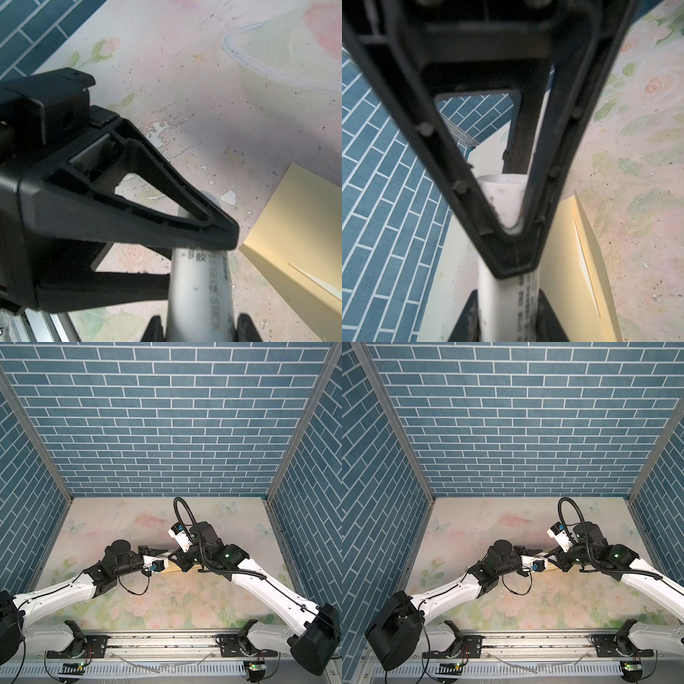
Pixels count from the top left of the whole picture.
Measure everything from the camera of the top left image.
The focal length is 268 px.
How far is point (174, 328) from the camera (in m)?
0.087
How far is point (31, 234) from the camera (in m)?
0.103
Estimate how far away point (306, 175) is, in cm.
32.1
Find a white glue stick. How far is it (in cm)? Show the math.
Position in the image: (205, 298)
Edges: (166, 325), (234, 325)
Size in pixels = 234 - 166 = 68 px
Physical size ≈ 2.2 cm
Depth = focal length × physical size / size in pixels = 268 × 2.2 / 68 = 8.7 cm
